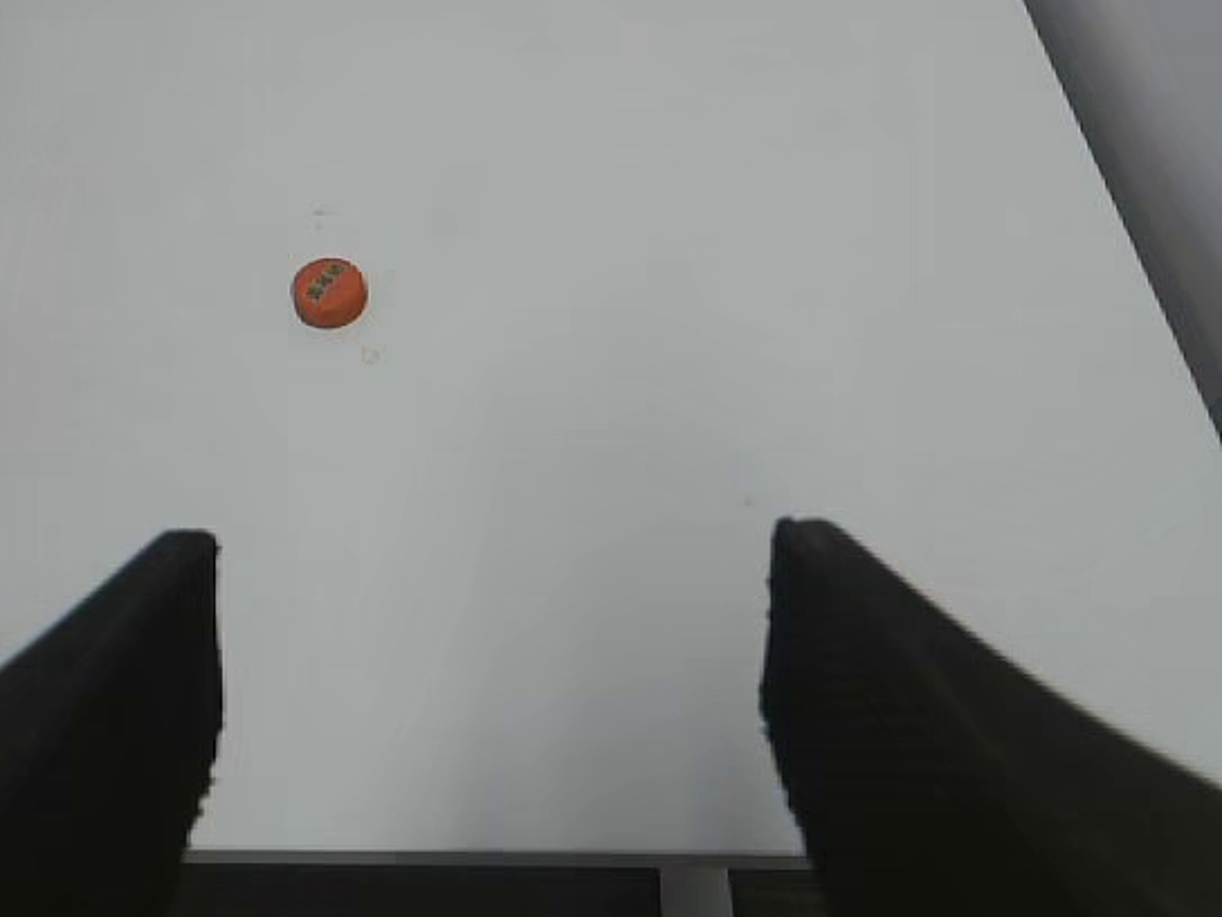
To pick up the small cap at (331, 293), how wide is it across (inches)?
I'd put it at 1.1 in.
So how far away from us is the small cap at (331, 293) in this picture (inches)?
It's about 16.8 in away.
